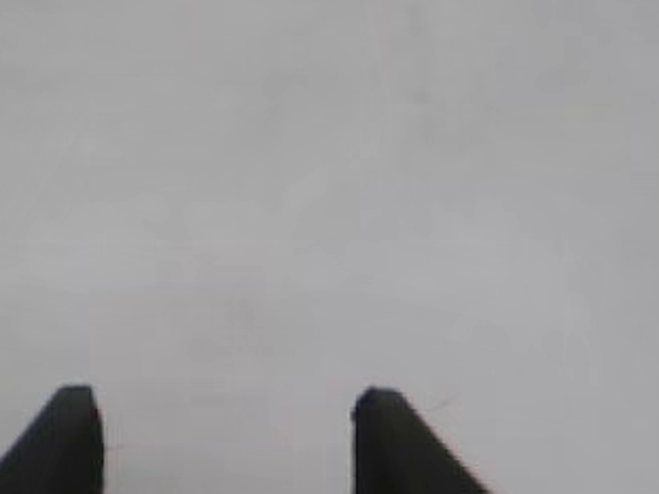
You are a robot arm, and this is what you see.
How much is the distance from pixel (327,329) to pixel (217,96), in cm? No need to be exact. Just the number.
11

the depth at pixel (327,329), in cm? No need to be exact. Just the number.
36

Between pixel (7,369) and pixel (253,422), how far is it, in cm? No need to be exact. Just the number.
8

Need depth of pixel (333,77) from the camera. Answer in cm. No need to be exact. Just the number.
42

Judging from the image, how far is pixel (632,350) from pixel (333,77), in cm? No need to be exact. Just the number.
15

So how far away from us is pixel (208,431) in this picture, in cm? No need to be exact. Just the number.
33

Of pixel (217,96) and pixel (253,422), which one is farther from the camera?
pixel (217,96)

